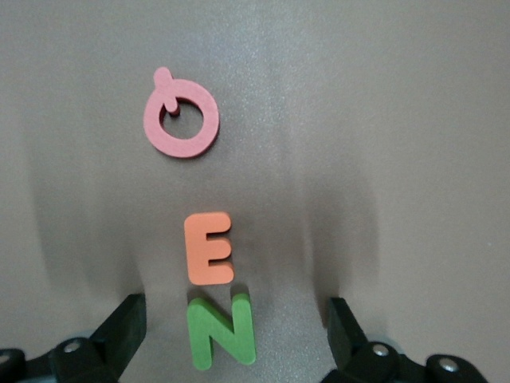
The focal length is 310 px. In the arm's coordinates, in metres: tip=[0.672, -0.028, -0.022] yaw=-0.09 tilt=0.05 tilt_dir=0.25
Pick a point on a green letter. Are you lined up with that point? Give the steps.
Green letter: at (208, 325)
Spot straight below the gripper: (238, 311)
Offset right in the image ≈ -0.013 m
Offset up in the image ≈ 0.004 m
Image right, in the arm's axes = (cos(yaw), sin(yaw)) = (cos(-0.09), sin(-0.09)) = (0.996, -0.090)
Image up, in the arm's axes = (-sin(yaw), cos(yaw)) = (0.090, 0.996)
Move = offset right × image right + offset up × image up = -0.013 × (0.996, -0.090) + 0.004 × (0.090, 0.996) = (-0.013, 0.005) m
Target = tip + move = (0.672, -0.028) + (-0.013, 0.005) = (0.659, -0.023) m
Length of the move = √((-0.013)² + 0.005²) = 0.014 m
Lined up (within 0.02 m)? 0.014 < 0.02, so yes
